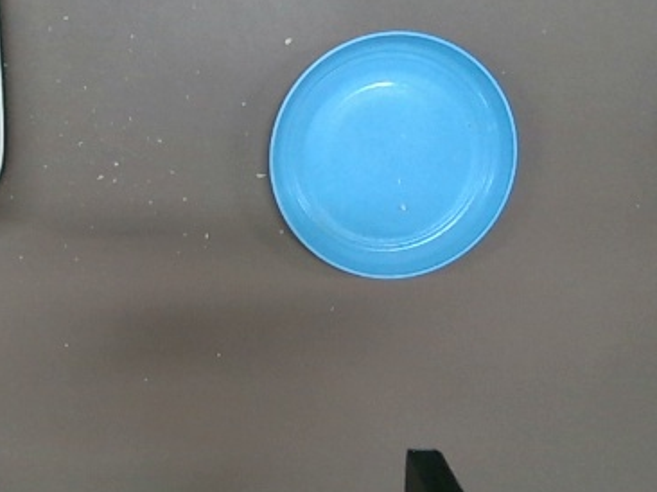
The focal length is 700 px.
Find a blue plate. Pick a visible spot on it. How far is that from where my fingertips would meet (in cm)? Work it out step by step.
Where the fingertips would meet: at (203, 464), depth ~ 16.4 cm
Blue plate: at (394, 131), depth ~ 56.8 cm
Forward = object depth - fingertip depth = 56.8 - 16.4 = 40.4 cm
Right of the fingertips ~ 13.0 cm
Down from the fingertips ~ -11.9 cm
Straight-line distance = sqrt(forward**2 + right**2 + down**2) = sqrt(40.4**2 + 13.0**2 + (-11.9)**2) = 44.1 cm
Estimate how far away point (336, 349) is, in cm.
60.9
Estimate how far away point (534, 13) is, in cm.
55.7
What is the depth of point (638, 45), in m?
0.56
